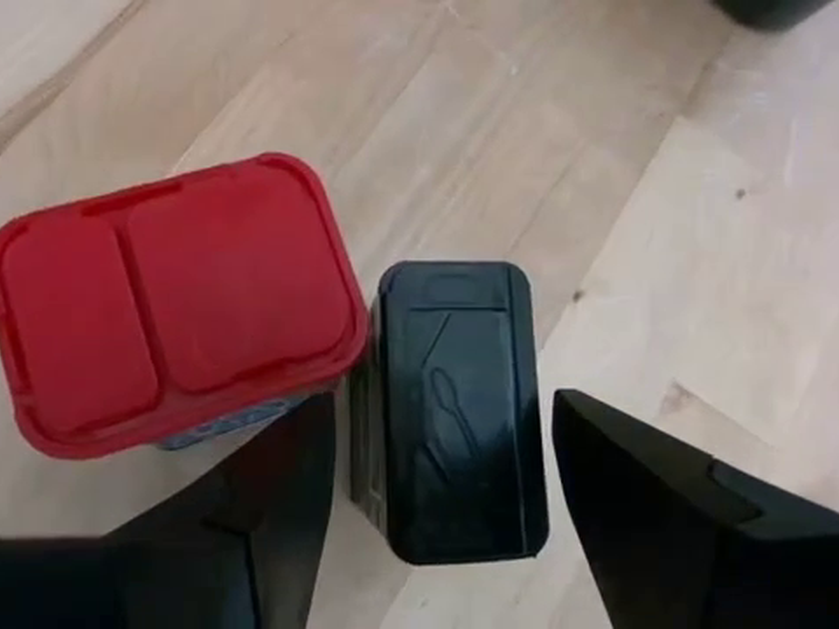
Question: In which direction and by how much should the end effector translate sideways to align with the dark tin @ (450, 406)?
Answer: Should be 0.2 centimetres to the right.

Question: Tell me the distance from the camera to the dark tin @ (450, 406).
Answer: I'd estimate 10.6 centimetres.

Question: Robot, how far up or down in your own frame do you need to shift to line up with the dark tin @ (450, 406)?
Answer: I'd say 0.3 centimetres up.

